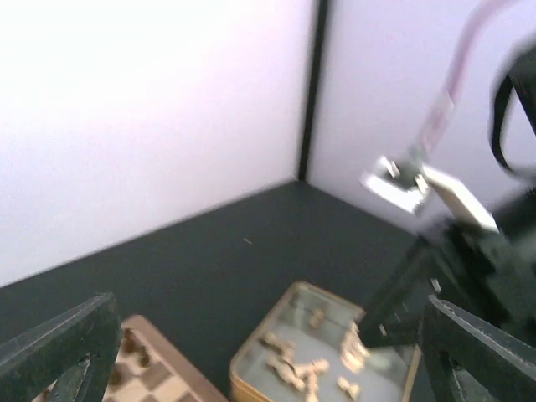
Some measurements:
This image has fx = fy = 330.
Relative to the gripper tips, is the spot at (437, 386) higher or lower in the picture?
Lower.

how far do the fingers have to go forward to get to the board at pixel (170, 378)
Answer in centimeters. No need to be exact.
Approximately 18 cm.

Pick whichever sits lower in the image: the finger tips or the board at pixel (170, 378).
The board at pixel (170, 378).

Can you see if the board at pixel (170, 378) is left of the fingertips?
Yes.

